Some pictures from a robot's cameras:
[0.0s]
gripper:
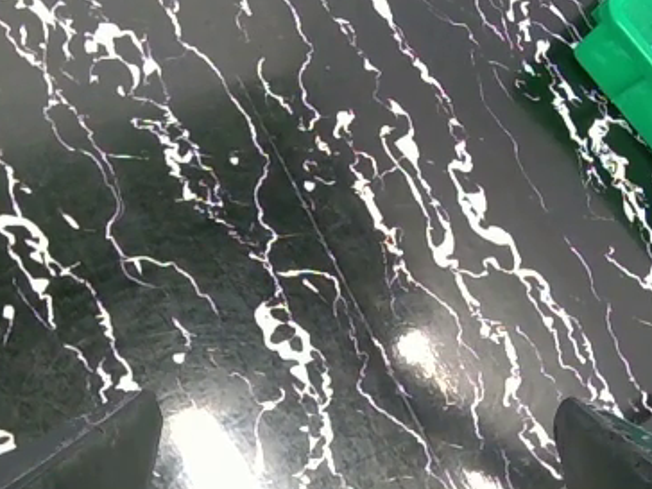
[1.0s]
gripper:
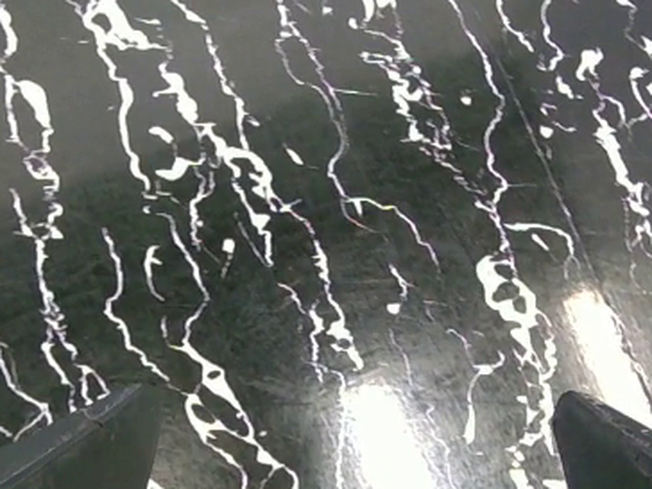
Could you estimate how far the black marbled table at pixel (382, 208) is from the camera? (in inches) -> 14.8
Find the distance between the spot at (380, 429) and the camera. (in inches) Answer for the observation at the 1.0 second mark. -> 13.6
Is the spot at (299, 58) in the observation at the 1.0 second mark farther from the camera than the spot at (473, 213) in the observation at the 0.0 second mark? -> No
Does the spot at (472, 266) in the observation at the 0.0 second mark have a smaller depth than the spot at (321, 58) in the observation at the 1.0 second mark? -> No
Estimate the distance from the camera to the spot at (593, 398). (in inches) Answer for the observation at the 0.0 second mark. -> 18.9
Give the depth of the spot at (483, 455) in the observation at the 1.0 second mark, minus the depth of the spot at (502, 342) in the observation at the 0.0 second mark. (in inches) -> -4.7
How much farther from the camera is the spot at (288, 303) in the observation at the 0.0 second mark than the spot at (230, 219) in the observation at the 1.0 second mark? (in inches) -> 2.3
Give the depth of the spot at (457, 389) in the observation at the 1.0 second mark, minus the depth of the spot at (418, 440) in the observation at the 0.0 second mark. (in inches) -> -2.8
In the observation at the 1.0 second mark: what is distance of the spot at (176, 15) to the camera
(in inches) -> 15.4
